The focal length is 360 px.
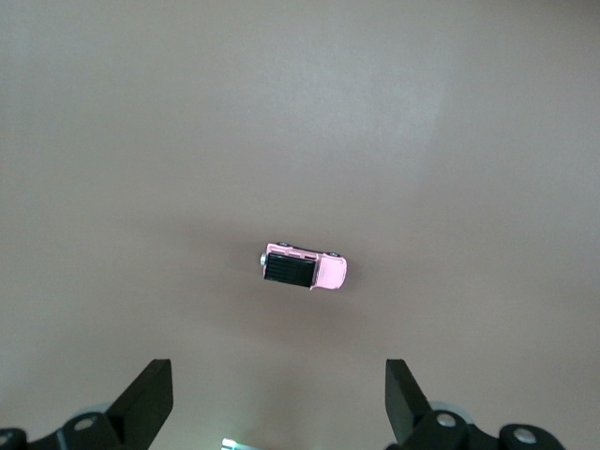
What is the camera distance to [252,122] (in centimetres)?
54.0

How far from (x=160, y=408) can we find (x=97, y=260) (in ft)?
1.75

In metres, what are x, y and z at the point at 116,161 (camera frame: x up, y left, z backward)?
(0.104, 0.289, -0.560)

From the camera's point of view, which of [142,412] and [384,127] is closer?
[142,412]

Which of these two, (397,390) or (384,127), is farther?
(384,127)

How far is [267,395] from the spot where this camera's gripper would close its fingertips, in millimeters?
519

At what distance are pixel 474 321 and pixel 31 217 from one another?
738 millimetres

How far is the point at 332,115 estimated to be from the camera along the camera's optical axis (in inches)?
21.00

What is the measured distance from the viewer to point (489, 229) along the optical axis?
0.56 m

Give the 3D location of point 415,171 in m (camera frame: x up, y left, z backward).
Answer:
(0.087, -0.169, -0.544)

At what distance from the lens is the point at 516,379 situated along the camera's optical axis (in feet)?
1.98

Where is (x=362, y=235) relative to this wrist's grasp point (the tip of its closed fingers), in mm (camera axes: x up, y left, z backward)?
(52, -103, -404)

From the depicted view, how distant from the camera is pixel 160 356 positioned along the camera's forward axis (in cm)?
62.2

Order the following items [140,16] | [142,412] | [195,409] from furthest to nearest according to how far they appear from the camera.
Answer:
[195,409], [140,16], [142,412]

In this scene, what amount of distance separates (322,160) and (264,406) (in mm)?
433

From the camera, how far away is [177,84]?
1.752 ft

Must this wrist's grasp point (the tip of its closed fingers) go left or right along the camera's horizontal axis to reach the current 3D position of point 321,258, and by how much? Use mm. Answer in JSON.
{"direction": "right", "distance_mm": 38}

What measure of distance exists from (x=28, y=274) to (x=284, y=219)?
440 mm

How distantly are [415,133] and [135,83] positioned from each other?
42.2 cm

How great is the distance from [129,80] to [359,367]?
22.87 inches

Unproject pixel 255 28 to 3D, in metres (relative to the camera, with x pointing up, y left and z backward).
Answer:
(0.286, 0.068, -0.514)

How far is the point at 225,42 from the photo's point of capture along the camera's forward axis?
0.52 meters

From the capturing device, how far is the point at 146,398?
0.414ft

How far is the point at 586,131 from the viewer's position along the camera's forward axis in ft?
1.71

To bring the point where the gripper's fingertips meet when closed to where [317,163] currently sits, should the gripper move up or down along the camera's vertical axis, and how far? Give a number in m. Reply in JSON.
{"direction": "up", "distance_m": 0.161}

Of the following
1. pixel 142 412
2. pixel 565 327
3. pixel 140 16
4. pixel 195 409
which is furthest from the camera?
pixel 195 409
